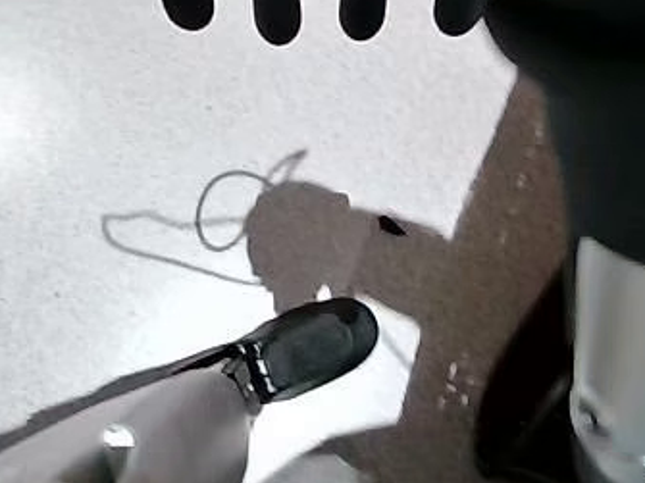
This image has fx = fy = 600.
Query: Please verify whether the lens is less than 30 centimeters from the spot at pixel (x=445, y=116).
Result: Nope.
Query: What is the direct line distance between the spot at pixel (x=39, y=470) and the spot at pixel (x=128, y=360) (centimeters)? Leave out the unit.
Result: 27.3
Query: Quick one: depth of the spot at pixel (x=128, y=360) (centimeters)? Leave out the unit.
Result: 50.0
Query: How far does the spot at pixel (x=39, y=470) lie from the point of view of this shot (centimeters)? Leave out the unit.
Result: 23.3
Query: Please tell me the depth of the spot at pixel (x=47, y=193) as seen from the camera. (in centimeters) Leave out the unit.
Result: 51.1
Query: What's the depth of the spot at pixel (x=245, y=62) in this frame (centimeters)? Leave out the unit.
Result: 55.0
